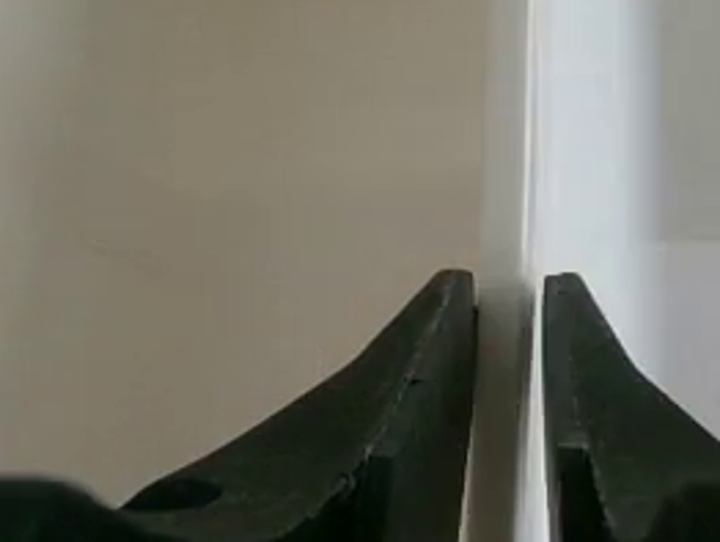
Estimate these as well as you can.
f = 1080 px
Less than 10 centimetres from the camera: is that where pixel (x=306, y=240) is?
No
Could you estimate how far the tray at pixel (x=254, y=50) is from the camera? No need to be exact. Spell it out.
Twenty-two centimetres
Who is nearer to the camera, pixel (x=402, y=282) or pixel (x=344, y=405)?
Pixel (x=344, y=405)
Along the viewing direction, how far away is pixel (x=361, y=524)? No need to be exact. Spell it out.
Seven centimetres
